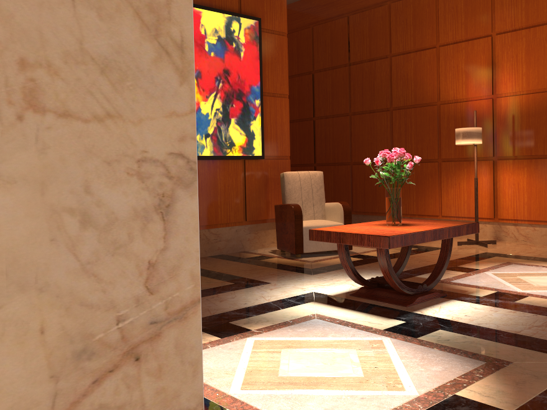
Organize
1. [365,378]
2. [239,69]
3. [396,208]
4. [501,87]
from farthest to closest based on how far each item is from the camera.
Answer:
[501,87] → [239,69] → [396,208] → [365,378]

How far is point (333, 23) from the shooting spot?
29.7 feet

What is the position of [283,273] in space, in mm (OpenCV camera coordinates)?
(91, 650, 5256)

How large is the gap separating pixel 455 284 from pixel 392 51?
184 inches

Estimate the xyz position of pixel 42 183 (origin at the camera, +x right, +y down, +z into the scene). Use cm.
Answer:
(-22, -2, 51)

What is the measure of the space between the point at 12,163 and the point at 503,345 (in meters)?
3.04

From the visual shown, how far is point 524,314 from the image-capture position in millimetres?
3648

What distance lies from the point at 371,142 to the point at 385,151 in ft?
14.8

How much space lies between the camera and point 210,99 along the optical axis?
6.26 meters

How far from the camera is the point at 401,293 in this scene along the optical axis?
4.12m

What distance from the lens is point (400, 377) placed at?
2602mm

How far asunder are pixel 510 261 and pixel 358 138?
3718 millimetres

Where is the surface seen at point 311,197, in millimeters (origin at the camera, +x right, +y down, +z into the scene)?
(452, -88, 6648)

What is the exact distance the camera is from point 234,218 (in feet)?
21.7

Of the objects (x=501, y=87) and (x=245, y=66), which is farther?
(x=501, y=87)

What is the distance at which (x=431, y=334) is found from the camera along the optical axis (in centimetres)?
325

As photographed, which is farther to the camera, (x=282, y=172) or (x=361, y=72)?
(x=361, y=72)

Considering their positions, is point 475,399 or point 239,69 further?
point 239,69

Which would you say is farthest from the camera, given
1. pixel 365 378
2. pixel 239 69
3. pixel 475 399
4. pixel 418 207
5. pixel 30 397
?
pixel 418 207

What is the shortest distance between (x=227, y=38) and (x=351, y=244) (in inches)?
141

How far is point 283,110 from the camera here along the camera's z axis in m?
7.11

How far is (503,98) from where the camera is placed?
7.04 meters

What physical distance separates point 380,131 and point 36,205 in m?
8.28
